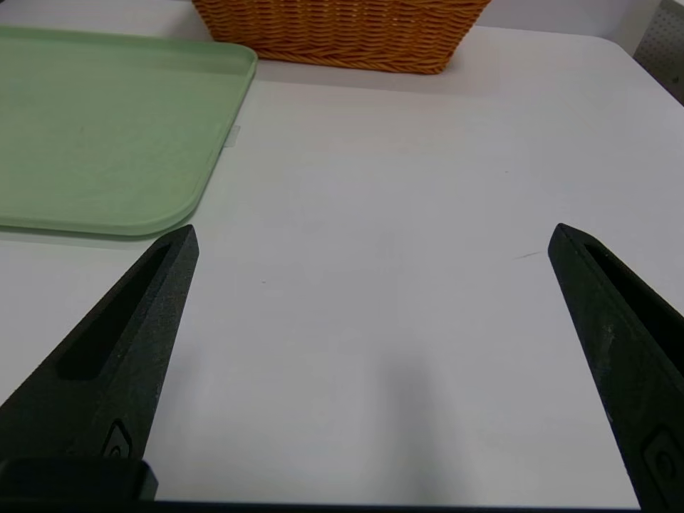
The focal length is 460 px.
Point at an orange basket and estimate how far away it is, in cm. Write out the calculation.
Pixel: (343, 33)
Edges: (212, 37), (463, 37)
Size in the image = 463 − 212 = 251 px
Real size ≈ 23.1 cm
Depth = focal length × real size / size in the image = 460 × 23.1 / 251 = 42.3 cm
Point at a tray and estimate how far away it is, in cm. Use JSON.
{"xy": [36, 129], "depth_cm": 33.0}
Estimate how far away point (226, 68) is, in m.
0.419
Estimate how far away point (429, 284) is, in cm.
24.8
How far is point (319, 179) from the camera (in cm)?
31.1
